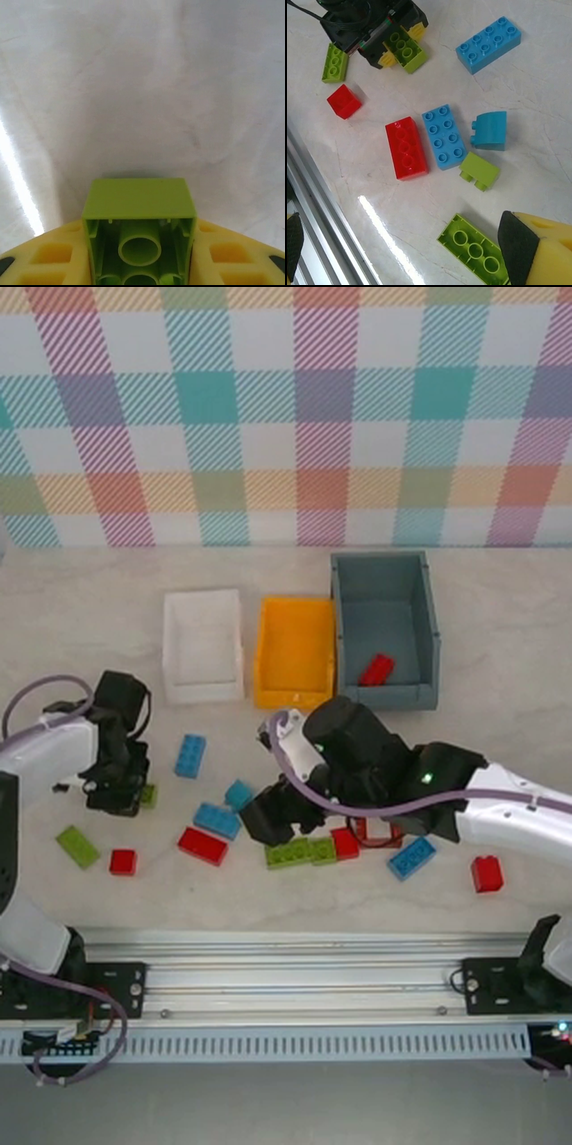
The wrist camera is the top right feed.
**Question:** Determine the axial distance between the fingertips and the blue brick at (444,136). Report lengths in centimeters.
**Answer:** 16.6 cm

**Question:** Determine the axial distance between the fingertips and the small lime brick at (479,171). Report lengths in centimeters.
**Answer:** 12.2 cm

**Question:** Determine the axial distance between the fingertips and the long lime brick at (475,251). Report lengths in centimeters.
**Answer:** 8.6 cm

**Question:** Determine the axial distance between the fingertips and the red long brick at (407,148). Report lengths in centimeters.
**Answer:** 17.0 cm

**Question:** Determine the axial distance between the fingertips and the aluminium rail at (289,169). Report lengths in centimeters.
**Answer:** 22.3 cm

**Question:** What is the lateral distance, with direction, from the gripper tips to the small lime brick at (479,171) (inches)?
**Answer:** 2.9 in right

